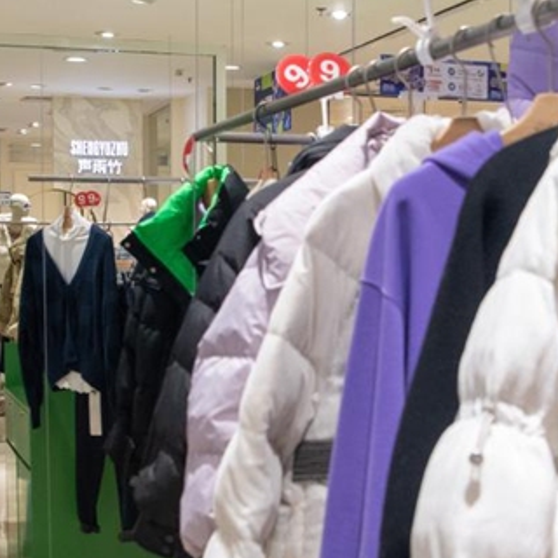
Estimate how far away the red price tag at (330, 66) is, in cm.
344.3
